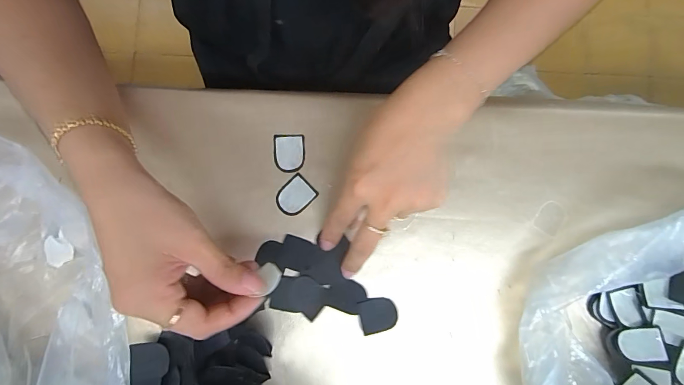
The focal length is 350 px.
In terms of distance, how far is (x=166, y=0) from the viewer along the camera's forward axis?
1.160 m

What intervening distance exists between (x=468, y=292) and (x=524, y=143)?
14.4 centimetres

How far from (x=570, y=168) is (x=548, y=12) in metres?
0.137

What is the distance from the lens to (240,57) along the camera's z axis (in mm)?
410

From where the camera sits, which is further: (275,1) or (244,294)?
(275,1)

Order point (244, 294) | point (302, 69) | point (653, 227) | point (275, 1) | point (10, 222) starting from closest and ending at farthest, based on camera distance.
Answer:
1. point (244, 294)
2. point (653, 227)
3. point (10, 222)
4. point (275, 1)
5. point (302, 69)

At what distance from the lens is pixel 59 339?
0.870 ft

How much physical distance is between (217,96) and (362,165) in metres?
0.162

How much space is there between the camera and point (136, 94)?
307mm

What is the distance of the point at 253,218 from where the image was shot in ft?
1.009

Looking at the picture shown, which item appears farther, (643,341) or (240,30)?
(240,30)

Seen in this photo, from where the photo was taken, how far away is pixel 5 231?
30.3 cm

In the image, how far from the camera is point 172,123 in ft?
1.041

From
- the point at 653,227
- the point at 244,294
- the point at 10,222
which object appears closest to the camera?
the point at 244,294

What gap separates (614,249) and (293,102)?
298mm

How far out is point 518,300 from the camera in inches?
11.76

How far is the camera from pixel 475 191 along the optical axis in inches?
12.13

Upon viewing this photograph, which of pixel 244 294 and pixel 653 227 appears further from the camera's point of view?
pixel 653 227

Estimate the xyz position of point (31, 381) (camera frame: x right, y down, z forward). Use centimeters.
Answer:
(-23.9, 14.5, 26.6)

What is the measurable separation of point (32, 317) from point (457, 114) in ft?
1.249

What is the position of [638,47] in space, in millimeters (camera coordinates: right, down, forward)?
(1005, -491, 1169)

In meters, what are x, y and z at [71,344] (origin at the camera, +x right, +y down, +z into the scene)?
(-0.211, 0.118, 0.270)

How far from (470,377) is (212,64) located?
0.446 metres
